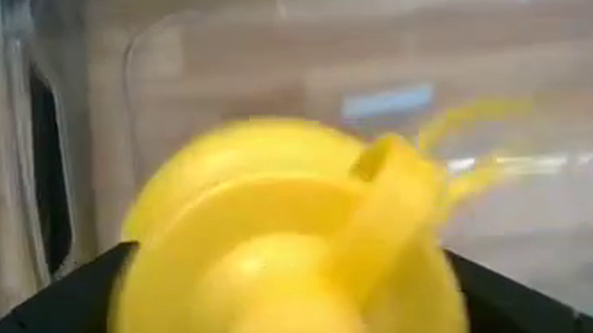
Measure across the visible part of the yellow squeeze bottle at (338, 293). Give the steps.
Actual size ~ 5.0 cm
Edge pixels: (118, 293), (458, 293)
Size in pixels = 458 - 118 = 340 px
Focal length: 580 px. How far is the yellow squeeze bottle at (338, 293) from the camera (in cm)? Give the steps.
Distance = focal length * actual size / size in pixels = 580 * 5.0 / 340 = 8.5 cm
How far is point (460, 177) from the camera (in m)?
0.253
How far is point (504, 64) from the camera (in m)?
0.258
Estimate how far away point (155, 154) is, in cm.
26.6
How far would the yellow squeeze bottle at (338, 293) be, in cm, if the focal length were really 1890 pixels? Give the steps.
Distance = focal length * actual size / size in pixels = 1890 * 5.0 / 340 = 27.8 cm
